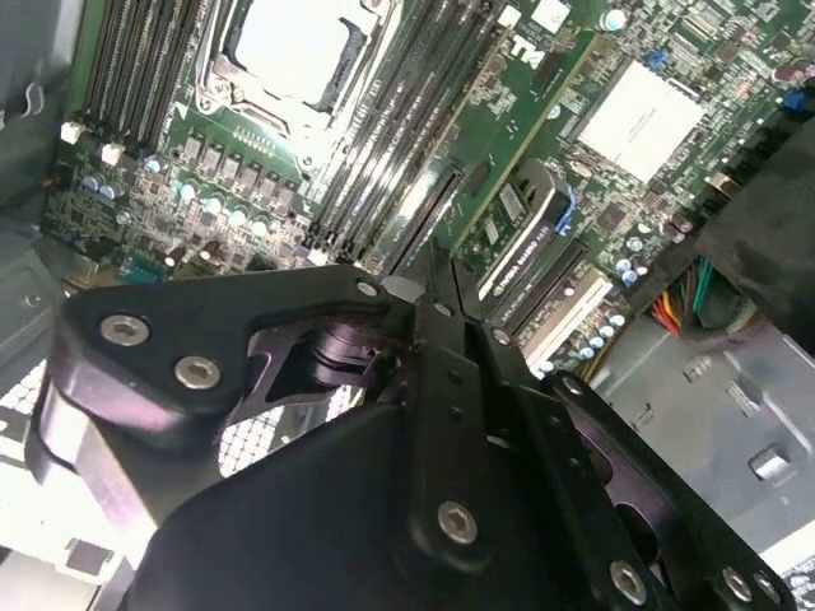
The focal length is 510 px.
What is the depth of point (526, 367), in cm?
12.4
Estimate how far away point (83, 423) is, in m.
0.071
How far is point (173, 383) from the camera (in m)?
0.070
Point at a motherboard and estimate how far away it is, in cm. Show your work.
Position in the image: (553, 139)
Opposite edges: (52, 187), (729, 187)
Span in pixels = 729 - 52 = 677 px
Physical span: about 35.7 cm
Distance = focal length * physical span / span in pixels = 510 * 35.7 / 677 = 26.9 cm
